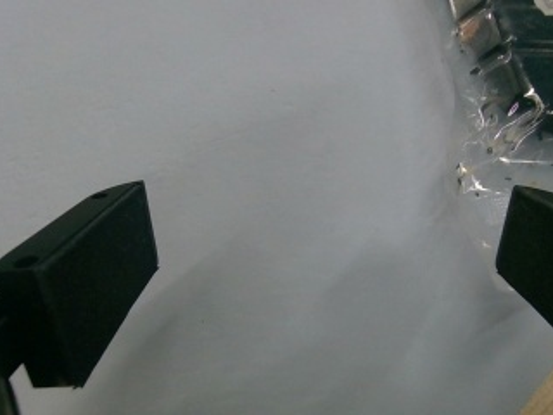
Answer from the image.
What's the distance to point [197, 25] from the camera position, in inches? 6.8 inches
What's the distance to point [341, 277] from the camera position, in inches? 4.7 inches
What's the distance to point [94, 270] from the camera position, in inches? 2.9 inches
What's the distance to point [431, 95] from the camera position, in inches? 5.8 inches
